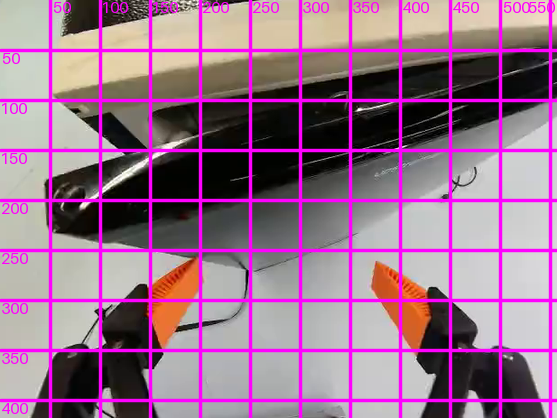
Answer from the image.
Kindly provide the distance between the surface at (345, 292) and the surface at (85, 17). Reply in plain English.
My estimate is 93.1 cm.
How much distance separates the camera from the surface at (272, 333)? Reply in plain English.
Around 78.4 cm.
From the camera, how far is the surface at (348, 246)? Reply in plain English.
It's roughly 90.6 cm from the lens.
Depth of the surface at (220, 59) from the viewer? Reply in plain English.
Looks like 14.6 cm.
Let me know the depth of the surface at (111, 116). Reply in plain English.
Around 16.7 cm.
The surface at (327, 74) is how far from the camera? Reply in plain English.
I'd estimate 16.9 cm.
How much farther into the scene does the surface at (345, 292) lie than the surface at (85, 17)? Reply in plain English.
It's 67.3 cm deeper.
